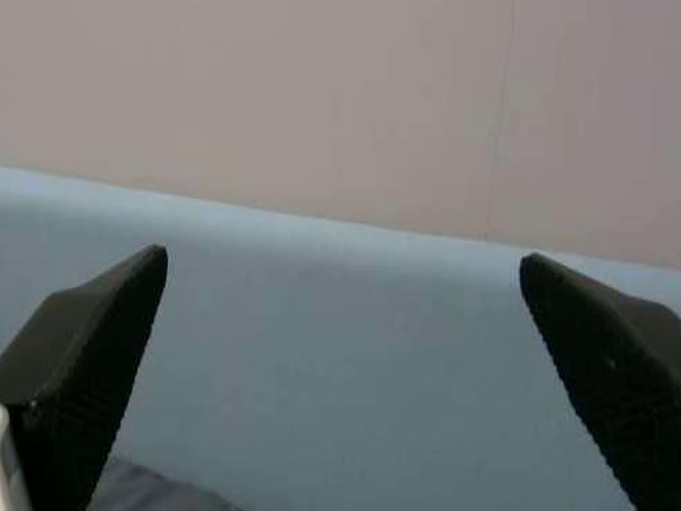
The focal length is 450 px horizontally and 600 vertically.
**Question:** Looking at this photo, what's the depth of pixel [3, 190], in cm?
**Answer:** It's about 79.3 cm away.

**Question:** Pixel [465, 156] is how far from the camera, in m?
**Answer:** About 0.774 m from the camera.

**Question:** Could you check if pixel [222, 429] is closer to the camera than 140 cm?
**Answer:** Yes.

